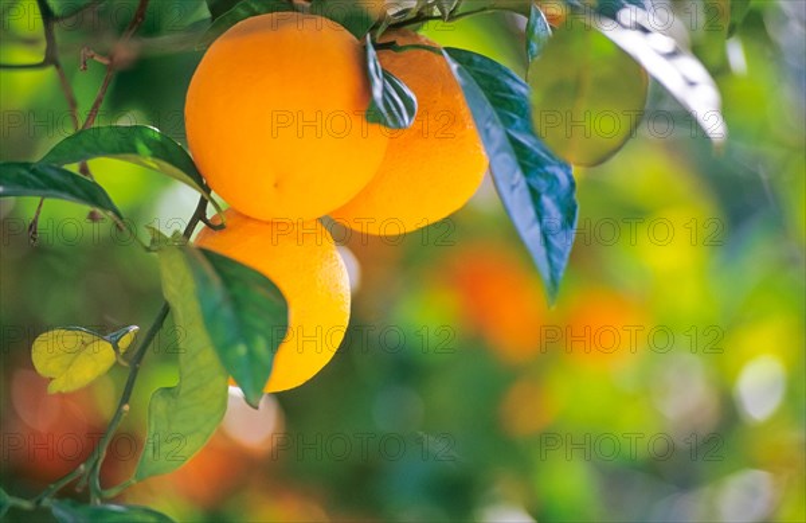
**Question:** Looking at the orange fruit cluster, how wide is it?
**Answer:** 0.108 meters

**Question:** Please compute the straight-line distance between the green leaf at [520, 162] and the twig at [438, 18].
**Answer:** 0.088 meters

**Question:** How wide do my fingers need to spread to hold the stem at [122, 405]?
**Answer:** 0.004 meters

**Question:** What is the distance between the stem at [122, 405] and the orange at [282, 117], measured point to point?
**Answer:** 0.127 meters

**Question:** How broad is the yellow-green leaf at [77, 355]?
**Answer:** 0.024 meters

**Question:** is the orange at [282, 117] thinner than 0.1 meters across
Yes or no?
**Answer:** Yes

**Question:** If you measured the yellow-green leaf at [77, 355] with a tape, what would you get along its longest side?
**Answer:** 0.042 meters

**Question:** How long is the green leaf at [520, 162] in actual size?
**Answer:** 0.093 meters

